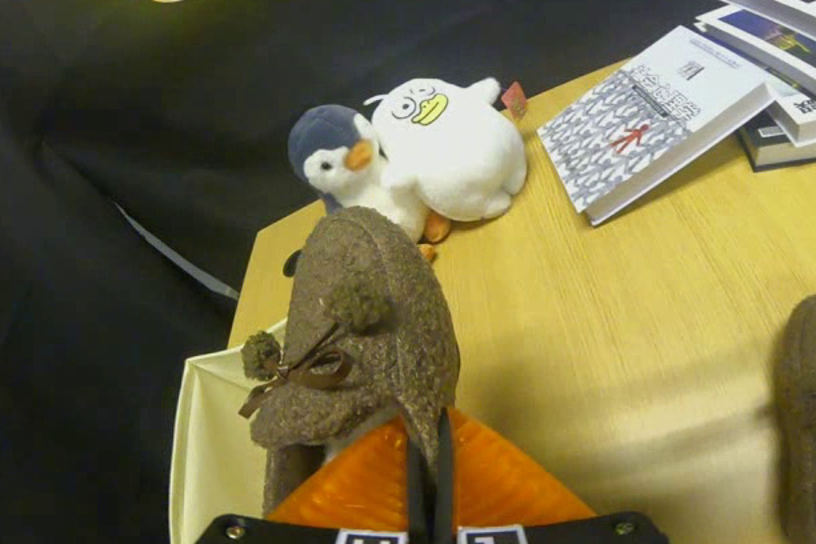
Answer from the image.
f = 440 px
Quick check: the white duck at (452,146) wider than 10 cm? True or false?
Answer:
True
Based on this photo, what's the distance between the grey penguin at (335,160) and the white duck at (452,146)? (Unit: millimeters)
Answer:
My estimate is 123 mm.
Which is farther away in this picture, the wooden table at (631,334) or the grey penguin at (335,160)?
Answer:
I think the grey penguin.
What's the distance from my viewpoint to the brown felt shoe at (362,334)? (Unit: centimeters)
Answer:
Maybe 14.7 cm.
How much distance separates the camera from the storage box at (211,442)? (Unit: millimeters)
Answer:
The camera is 329 mm from the storage box at (211,442).
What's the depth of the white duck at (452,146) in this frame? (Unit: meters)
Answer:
0.447 m or so.
